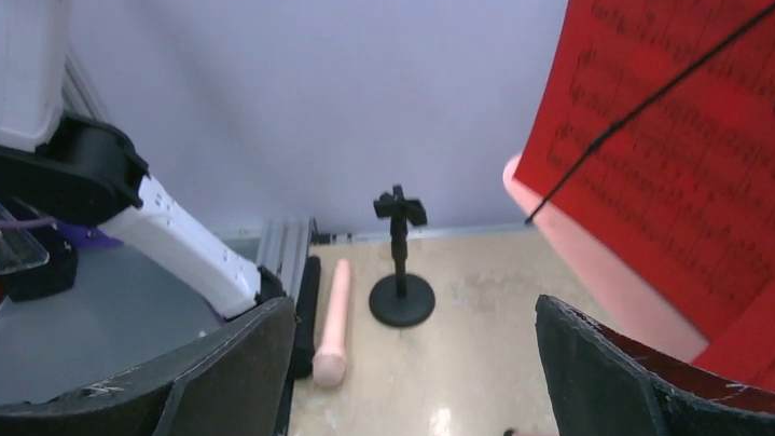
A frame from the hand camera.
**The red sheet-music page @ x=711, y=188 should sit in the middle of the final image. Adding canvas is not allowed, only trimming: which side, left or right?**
left

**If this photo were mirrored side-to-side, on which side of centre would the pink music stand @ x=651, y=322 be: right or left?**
left

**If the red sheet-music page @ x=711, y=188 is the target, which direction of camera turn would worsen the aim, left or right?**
left

